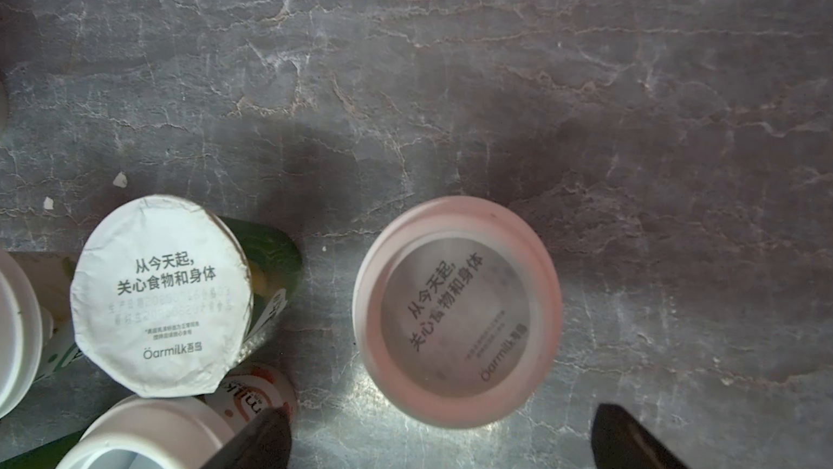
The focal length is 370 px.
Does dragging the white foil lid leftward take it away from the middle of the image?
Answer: yes
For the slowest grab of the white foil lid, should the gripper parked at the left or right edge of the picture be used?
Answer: right
